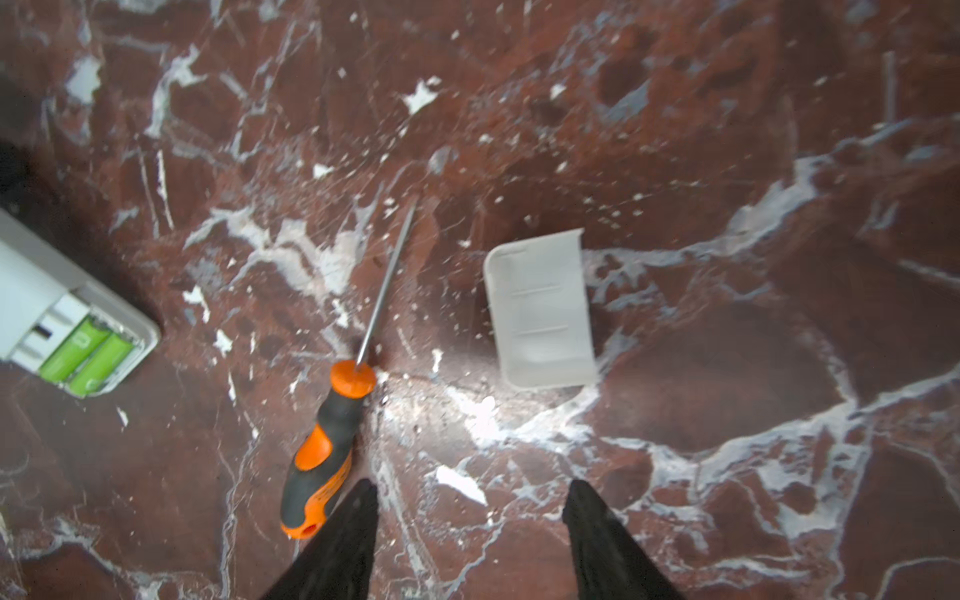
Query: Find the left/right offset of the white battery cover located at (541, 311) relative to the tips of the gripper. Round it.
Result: 3 cm right
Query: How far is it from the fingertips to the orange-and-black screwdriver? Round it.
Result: 8 cm
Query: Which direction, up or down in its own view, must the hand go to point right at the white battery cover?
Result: up
